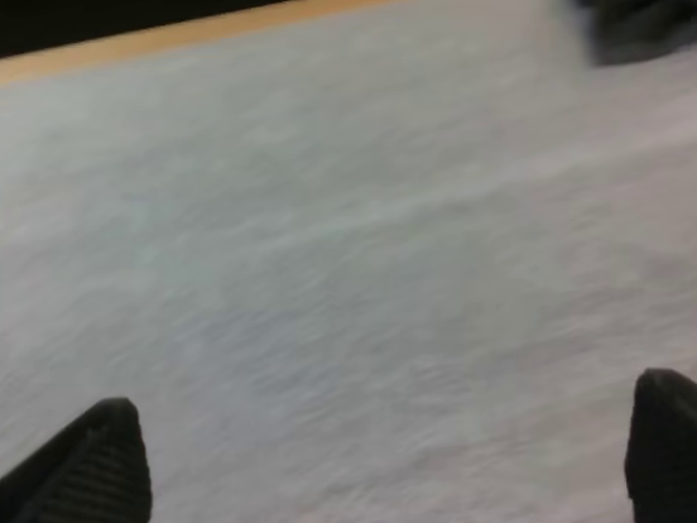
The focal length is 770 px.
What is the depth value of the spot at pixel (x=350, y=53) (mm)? ~620 mm
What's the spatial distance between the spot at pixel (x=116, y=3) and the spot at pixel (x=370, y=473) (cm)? ~56.3 cm
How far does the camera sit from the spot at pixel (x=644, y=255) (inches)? ~18.0 in
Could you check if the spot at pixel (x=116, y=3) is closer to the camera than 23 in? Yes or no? no
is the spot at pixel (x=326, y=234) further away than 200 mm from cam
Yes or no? yes
